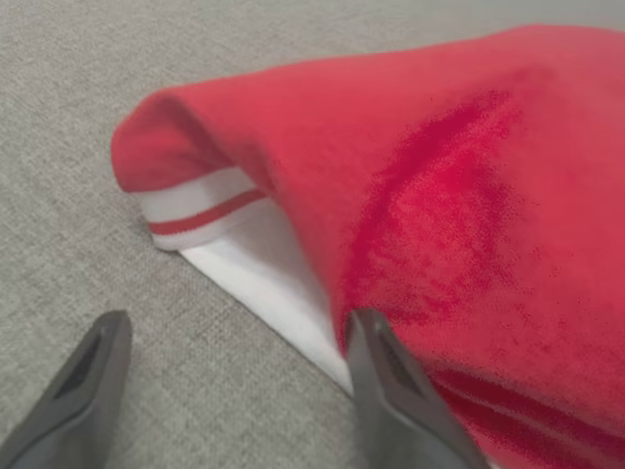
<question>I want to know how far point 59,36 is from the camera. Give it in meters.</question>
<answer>That's 0.19 meters.</answer>
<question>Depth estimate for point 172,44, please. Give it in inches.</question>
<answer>Looks like 8 inches.</answer>
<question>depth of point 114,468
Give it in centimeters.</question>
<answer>8 centimeters or so.</answer>
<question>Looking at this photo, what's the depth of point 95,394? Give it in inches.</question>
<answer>Close to 3 inches.</answer>
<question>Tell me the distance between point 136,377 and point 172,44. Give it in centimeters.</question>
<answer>Roughly 14 centimeters in a straight line.</answer>
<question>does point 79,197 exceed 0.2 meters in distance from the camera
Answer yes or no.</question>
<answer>no</answer>
